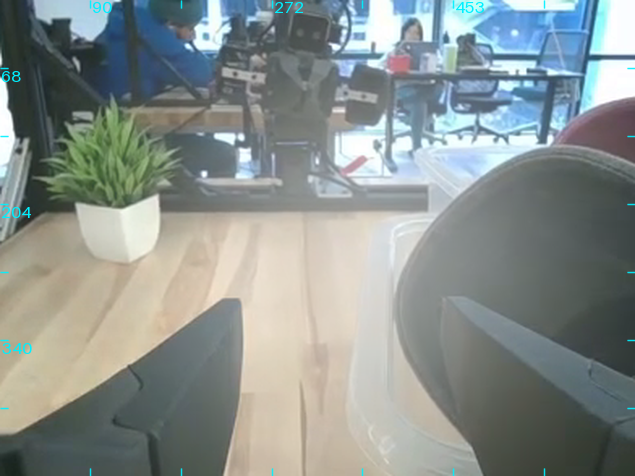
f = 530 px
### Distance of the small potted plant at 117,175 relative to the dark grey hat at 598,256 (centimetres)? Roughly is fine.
Around 49 cm.

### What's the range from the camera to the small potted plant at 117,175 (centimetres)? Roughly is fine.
Around 56 cm.

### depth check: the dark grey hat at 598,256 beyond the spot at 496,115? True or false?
False.

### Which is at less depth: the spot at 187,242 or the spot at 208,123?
The spot at 187,242.

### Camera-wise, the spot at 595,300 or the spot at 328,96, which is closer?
The spot at 595,300.

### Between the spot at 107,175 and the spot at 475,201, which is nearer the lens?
The spot at 475,201.

